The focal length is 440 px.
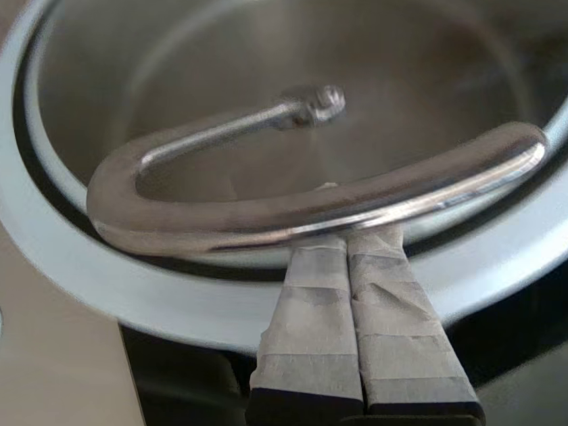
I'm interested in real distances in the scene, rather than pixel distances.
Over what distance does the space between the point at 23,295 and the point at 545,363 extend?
1.179ft

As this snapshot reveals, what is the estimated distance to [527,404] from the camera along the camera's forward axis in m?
0.245

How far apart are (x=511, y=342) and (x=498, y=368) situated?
1.9cm

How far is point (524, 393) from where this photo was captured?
0.248 m

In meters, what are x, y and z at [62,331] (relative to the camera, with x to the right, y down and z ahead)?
(-0.155, 0.084, 0.313)

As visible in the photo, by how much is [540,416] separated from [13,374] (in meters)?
0.339

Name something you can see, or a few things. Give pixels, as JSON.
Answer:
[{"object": "steel loop handle", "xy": [310, 209]}]

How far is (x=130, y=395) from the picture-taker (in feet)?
0.935

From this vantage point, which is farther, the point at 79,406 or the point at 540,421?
the point at 79,406

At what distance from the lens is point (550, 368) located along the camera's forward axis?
0.824ft

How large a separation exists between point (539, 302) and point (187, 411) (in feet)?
0.764

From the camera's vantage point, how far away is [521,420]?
0.242m

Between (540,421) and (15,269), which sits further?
(15,269)

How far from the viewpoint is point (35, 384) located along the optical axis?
0.981 ft

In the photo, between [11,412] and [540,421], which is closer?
[540,421]

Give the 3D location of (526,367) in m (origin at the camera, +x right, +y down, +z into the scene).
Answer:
(0.146, 0.093, 0.254)

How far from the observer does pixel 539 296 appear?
10.65 inches

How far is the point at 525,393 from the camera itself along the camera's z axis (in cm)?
24.8
